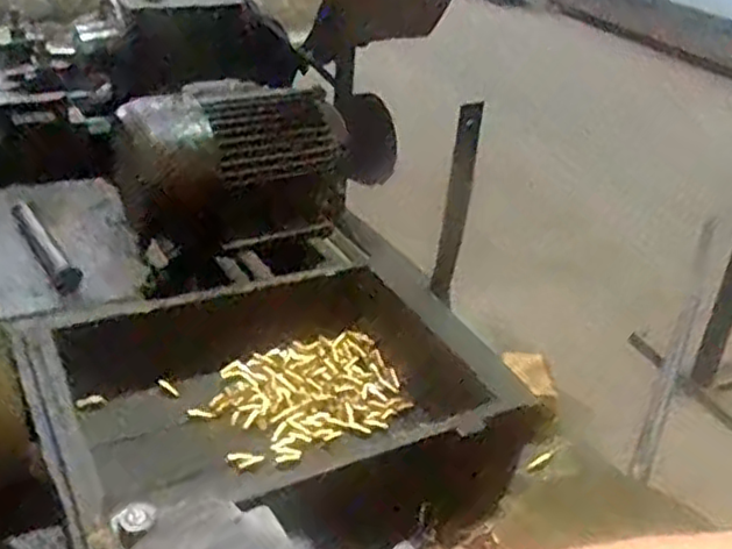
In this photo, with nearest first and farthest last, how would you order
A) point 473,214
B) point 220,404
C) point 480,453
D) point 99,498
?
point 99,498, point 480,453, point 220,404, point 473,214

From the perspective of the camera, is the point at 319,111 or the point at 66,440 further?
the point at 319,111

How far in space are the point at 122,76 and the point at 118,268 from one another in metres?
0.498

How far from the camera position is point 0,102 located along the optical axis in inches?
41.49

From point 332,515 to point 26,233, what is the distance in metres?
0.503

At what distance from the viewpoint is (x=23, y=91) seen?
110.3 centimetres

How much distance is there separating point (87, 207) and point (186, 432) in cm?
35.3

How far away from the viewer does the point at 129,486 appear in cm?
77.4

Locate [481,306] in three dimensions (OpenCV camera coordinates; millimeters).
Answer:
(373, 104, 2522)

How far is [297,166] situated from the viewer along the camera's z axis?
38.76 inches

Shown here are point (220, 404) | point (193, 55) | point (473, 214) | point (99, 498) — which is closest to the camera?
point (99, 498)

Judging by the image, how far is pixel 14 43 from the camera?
1168 millimetres

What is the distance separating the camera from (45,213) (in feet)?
3.249

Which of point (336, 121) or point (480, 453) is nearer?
point (480, 453)

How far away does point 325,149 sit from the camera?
3.264ft

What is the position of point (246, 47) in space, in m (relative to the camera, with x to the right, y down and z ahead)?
(-0.195, -0.372, 1.296)

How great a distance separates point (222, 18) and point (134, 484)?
775 mm

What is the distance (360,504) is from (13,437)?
0.333m

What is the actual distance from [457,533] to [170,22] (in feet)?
2.941

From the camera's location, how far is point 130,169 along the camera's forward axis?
3.162 feet

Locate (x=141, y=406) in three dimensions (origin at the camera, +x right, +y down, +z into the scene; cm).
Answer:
(-23.8, 14.0, 84.7)

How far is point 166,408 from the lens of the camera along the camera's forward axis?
2.774ft
